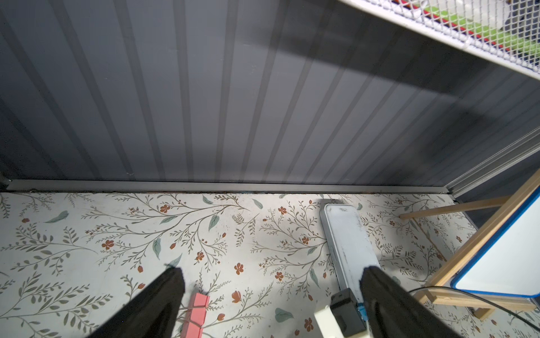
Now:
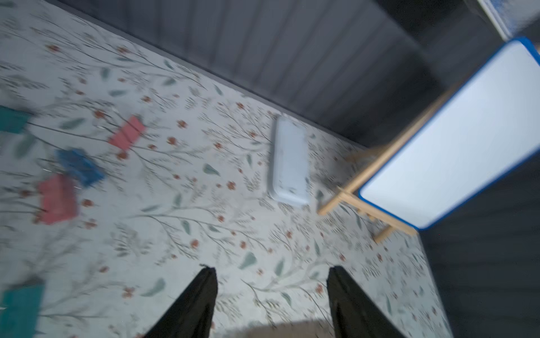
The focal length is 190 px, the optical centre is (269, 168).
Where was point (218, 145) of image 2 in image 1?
[280, 275]
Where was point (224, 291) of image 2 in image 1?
out of view
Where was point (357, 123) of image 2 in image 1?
[398, 171]
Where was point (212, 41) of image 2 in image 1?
[241, 161]
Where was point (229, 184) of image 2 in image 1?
[306, 323]
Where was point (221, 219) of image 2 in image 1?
out of view
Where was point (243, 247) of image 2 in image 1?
out of view
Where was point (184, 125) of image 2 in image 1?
[241, 268]
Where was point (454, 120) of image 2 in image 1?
out of view
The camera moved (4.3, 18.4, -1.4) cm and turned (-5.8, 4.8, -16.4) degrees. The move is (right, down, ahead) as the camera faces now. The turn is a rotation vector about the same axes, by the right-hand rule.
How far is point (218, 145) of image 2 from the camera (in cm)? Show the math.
Same point in image 1: (280, 275)
Lens distortion: small, but non-square pixels can throw off triangulation
Estimated depth: about 37.5 cm
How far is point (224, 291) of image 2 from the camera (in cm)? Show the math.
Same point in image 1: out of view, so can't triangulate
Estimated depth: about 27.7 cm
